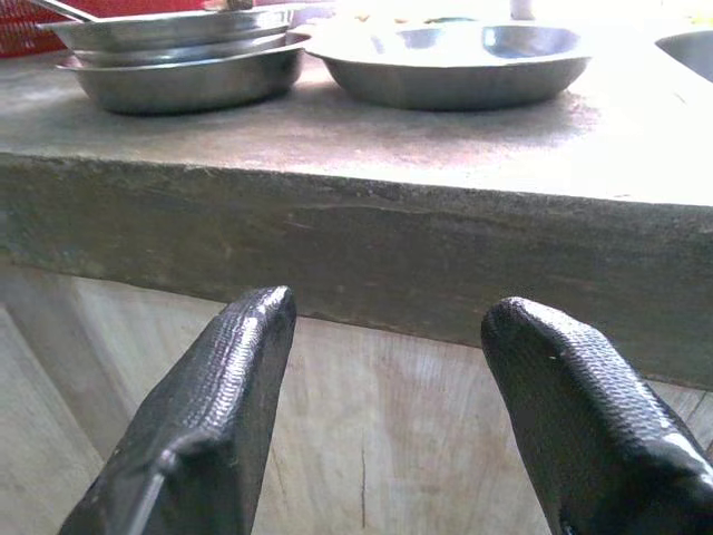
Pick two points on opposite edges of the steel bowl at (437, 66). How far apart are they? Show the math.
Real size ≈ 14.0 cm
Edges: (326, 66), (585, 66)
Size in pixels = 585 − 326 = 259 px
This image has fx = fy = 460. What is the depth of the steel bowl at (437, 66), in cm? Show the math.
Depth = focal length × real size / size in pixels = 460 × 14.0 / 259 = 24.9 cm
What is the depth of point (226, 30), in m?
0.252
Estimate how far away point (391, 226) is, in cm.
18.6
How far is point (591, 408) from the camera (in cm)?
6.4
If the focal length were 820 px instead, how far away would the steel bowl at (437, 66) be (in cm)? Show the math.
Depth = focal length × real size / size in pixels = 820 × 14.0 / 259 = 44.3 cm
